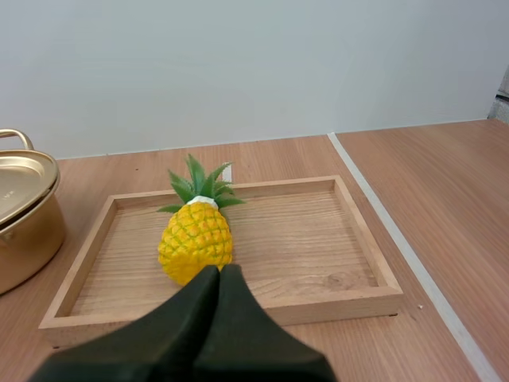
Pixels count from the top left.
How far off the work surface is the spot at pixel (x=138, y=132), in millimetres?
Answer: roughly 32 millimeters
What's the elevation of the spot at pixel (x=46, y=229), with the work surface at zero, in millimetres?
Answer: roughly 35 millimeters
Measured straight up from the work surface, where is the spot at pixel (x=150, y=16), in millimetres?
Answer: roughly 178 millimeters
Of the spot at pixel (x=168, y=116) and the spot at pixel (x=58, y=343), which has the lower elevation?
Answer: the spot at pixel (x=58, y=343)
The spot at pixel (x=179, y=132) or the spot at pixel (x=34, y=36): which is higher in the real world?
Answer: the spot at pixel (x=34, y=36)
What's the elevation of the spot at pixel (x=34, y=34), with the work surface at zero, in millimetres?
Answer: roughly 170 millimeters
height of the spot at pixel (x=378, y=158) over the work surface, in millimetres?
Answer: roughly 0 millimeters
